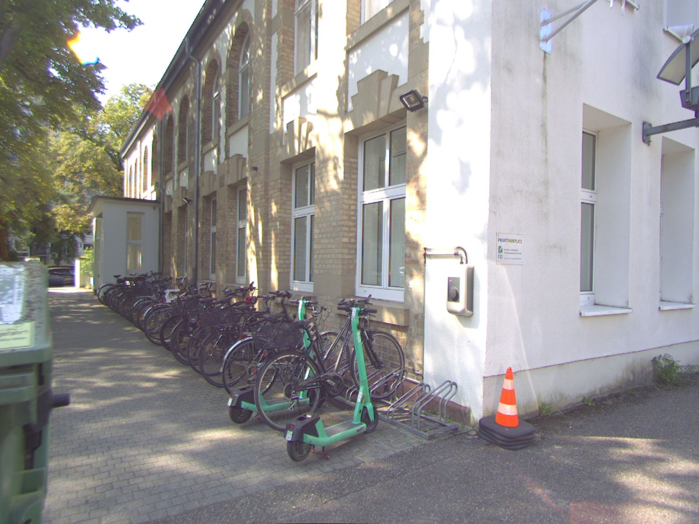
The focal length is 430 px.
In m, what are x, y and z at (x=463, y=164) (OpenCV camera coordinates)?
(1.09, -0.90, 4.21)

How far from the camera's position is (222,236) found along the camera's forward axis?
10198mm

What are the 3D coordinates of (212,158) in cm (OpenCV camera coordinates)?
(-362, -261, 1114)

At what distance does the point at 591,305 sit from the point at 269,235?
17.3 feet

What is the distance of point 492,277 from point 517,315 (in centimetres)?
54

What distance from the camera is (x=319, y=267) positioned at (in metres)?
6.59

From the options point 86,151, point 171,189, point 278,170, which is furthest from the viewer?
point 86,151

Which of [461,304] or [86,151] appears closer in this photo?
[461,304]

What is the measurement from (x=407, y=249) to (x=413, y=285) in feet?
1.37

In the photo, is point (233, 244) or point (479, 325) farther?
point (233, 244)

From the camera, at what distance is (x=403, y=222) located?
16.6ft

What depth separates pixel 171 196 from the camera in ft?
48.0

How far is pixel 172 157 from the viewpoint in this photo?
1461cm

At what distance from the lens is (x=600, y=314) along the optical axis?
5.32 meters

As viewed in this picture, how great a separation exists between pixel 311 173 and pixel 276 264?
1923mm

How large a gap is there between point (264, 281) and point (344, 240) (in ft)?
8.65

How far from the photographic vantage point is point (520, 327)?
437 cm

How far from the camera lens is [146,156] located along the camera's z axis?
1854 cm

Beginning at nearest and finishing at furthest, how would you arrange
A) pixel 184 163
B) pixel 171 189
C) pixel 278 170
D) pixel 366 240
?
pixel 366 240
pixel 278 170
pixel 184 163
pixel 171 189

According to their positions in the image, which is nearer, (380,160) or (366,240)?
(380,160)

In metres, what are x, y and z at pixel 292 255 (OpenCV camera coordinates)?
(-1.06, -0.12, 7.97)

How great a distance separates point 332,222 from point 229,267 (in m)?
4.88

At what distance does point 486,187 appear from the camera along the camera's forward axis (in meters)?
4.06
